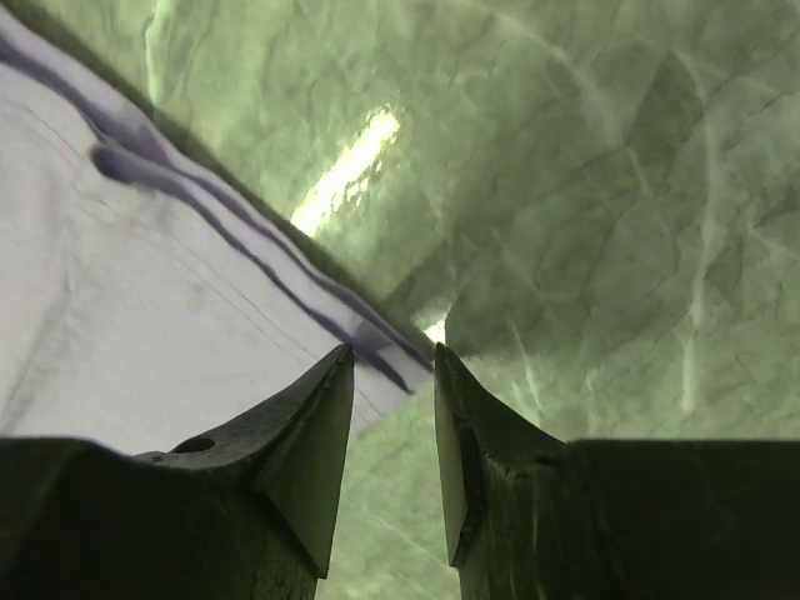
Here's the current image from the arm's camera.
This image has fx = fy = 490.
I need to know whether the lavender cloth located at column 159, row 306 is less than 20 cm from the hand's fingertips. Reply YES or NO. YES.
